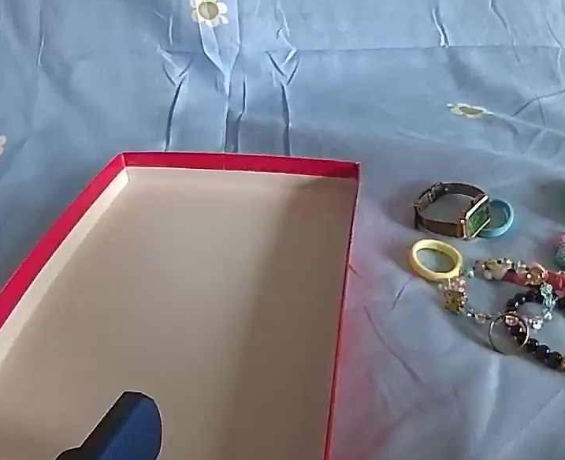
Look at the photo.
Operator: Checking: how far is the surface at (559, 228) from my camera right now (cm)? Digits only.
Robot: 32.3
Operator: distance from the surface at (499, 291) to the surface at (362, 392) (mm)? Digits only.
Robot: 118
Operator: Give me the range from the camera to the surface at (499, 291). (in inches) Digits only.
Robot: 11.1
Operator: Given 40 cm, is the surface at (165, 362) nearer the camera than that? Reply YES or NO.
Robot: YES
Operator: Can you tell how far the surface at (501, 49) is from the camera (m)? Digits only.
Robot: 0.532
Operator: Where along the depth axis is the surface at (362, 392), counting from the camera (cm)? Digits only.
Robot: 23.1
